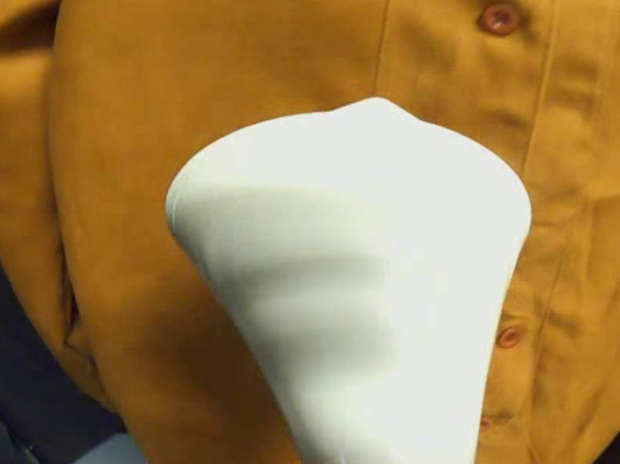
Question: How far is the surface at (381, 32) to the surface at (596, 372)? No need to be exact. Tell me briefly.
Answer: Around 10 inches, point to point.

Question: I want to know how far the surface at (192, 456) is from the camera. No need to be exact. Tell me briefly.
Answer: Roughly 10 inches.

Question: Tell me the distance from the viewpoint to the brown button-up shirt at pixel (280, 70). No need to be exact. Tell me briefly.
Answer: About 6 inches from the camera.

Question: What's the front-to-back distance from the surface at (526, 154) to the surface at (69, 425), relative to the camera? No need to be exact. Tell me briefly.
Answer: Estimated 37 inches.

